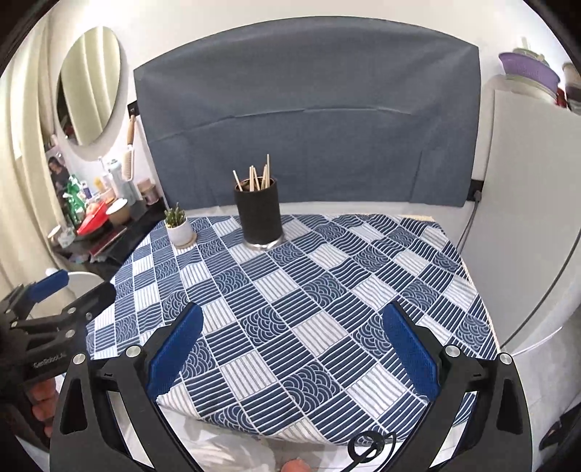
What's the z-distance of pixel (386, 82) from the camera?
It's 46.9 centimetres away.

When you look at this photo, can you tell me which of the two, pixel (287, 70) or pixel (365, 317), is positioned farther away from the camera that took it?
The farther one is pixel (287, 70).

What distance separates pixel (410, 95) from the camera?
It's roughly 47.5 centimetres from the lens.

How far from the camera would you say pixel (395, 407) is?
It's about 24.1 centimetres away.

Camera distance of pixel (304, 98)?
53.8 centimetres.

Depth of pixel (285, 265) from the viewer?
I'd estimate 52.3 centimetres.

